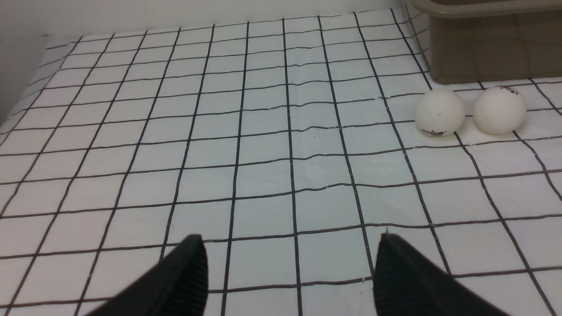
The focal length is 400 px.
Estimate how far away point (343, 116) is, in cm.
37.8
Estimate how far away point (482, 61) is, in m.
0.374
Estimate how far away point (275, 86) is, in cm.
42.8
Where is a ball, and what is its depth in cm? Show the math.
Location: (440, 111)
Edges: (440, 89), (440, 135)
Size in pixels = 135 - 89 = 46 px
Real size ≈ 3.9 cm
Depth = focal length · real size / size in pixels = 400 · 3.9 / 46 = 33.9 cm
